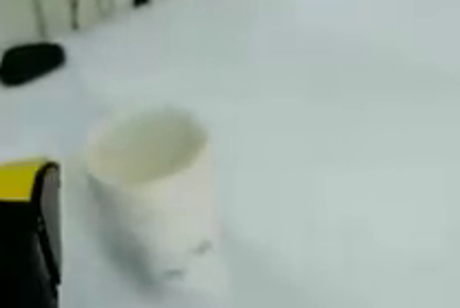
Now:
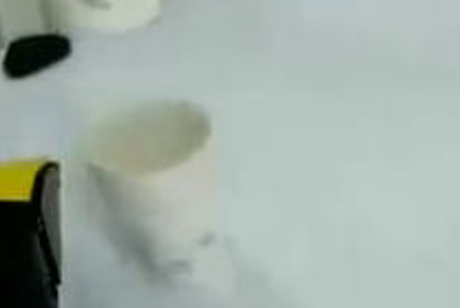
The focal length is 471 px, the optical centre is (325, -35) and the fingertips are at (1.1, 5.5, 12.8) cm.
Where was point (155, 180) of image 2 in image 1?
[150, 190]
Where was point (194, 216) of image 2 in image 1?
[190, 225]
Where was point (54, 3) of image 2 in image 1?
[48, 10]
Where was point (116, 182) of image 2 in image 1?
[110, 193]
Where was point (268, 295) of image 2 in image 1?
[262, 302]
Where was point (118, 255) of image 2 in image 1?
[112, 265]
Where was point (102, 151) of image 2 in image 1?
[98, 162]
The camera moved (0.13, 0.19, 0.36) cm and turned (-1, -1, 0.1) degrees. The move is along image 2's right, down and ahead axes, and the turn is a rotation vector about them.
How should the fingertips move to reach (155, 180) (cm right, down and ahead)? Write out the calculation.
In image 1: (150, 190)
Lens distortion: too large to triangulate
Estimated depth ≈ 19.5 cm
Right of the camera ≈ -8.0 cm
Down from the camera ≈ 10.1 cm
From the fingertips = (right, down, depth) - fingertips = (-8.0, 10.1, 19.5) - (1.1, 5.5, 12.8) = (-9.1, 4.6, 6.7) cm
Between the fingers? no
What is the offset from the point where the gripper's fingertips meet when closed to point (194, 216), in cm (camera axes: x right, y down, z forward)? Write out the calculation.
In image 1: (190, 225)
Lens distortion: too large to triangulate
Estimated depth ≈ 21.5 cm
Right of the camera ≈ -6.8 cm
Down from the camera ≈ 13.1 cm
From the fingertips = (right, down, depth) - fingertips = (-6.8, 13.1, 21.5) - (1.1, 5.5, 12.8) = (-7.9, 7.6, 8.7) cm
Between the fingers? no
